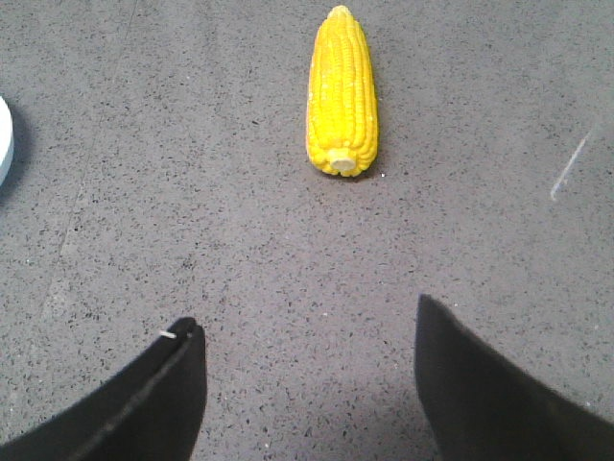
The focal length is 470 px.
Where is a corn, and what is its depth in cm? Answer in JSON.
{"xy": [342, 103], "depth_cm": 32.8}
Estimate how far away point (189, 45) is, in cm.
43.4
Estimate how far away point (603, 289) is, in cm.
29.6
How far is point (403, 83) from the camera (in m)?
0.405
